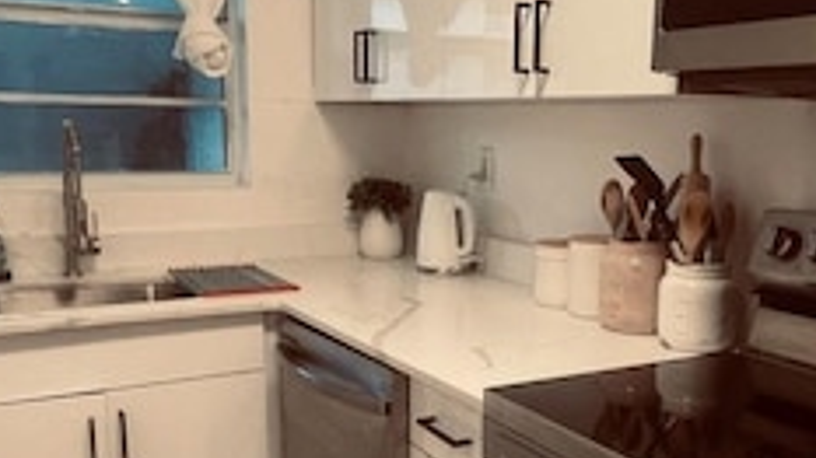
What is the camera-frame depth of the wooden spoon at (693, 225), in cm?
171.9
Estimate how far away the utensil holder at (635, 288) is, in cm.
185.4
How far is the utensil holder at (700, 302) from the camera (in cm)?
169.7
